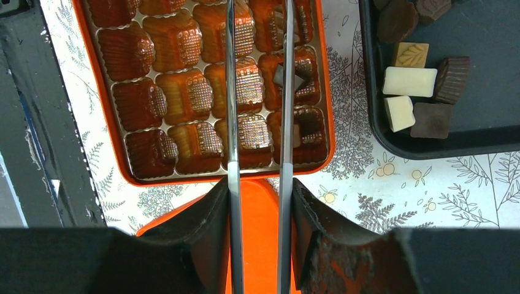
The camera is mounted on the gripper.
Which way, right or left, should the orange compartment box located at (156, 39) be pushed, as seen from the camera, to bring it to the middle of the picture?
right
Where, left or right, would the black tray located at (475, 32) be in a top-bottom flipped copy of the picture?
right
